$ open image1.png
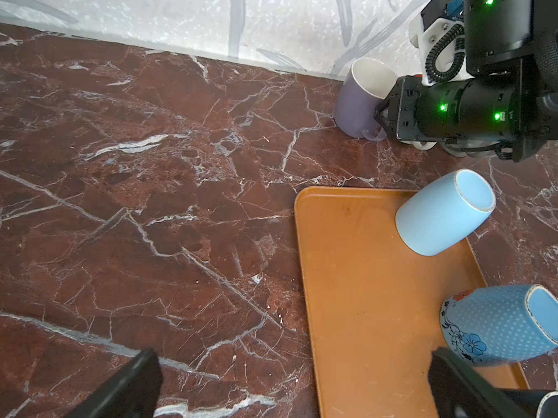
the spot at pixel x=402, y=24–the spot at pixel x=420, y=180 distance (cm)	27.7
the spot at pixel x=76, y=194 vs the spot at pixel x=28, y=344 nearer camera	spot at pixel x=28, y=344
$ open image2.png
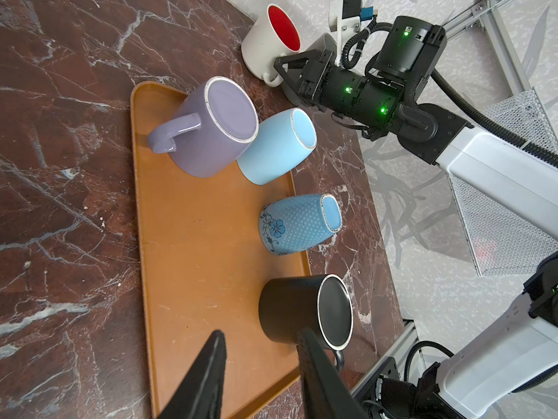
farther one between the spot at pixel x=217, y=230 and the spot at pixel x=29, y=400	spot at pixel x=217, y=230
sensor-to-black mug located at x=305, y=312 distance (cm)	27.7
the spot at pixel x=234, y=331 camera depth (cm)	28.9
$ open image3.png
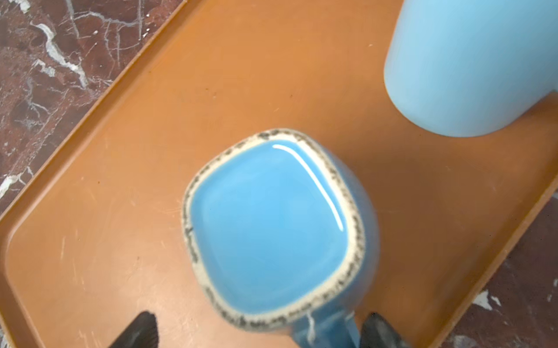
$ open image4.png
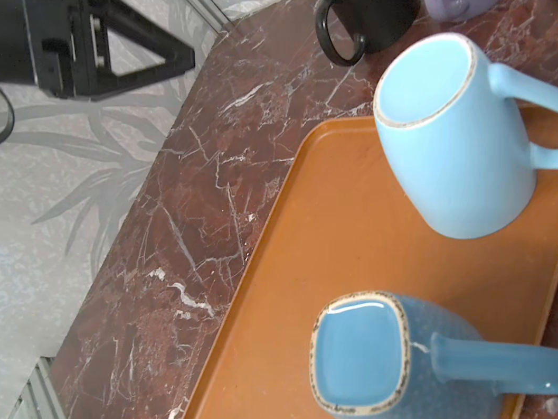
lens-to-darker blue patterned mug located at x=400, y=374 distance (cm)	13.0
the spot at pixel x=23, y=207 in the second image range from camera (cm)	17.7
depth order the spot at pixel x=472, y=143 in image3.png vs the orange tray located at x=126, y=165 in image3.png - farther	orange tray located at x=126, y=165 in image3.png
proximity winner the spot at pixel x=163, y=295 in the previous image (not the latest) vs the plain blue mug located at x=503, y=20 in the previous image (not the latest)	plain blue mug located at x=503, y=20 in the previous image (not the latest)
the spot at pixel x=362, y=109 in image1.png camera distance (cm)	41.5
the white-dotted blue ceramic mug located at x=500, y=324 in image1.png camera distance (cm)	27.4
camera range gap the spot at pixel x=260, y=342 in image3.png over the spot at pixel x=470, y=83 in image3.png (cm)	4.1
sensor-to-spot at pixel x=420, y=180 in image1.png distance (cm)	45.9
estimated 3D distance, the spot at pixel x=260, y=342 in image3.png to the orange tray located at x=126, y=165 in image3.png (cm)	15.3
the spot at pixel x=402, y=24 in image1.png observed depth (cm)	49.7
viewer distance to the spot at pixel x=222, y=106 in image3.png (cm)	21.8
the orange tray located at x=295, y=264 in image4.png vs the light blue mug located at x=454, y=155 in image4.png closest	light blue mug
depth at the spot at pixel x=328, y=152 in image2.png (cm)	60.4
